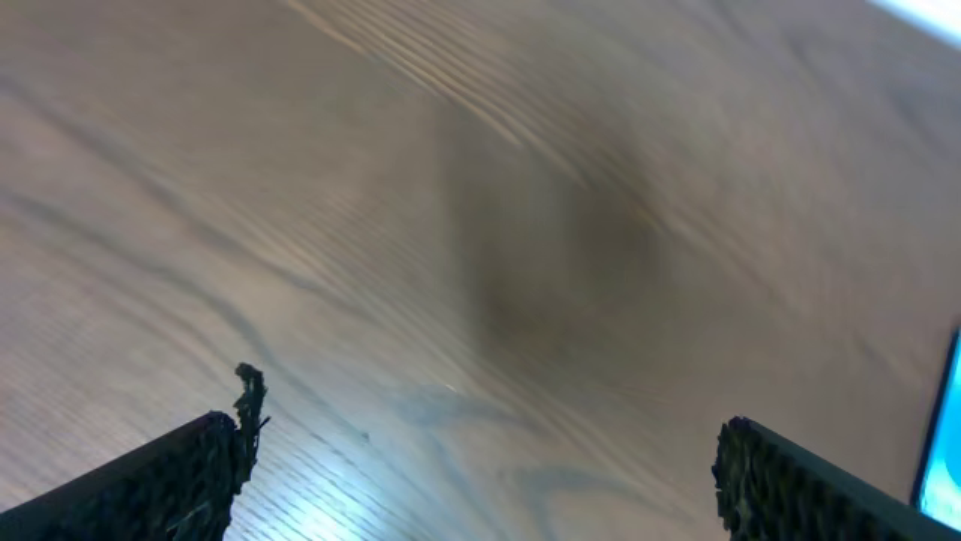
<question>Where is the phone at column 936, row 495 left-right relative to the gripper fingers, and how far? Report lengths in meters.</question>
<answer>Close to 0.327m right.</answer>
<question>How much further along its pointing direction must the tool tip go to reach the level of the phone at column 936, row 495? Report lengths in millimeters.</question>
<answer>About 174mm along the axis.</answer>
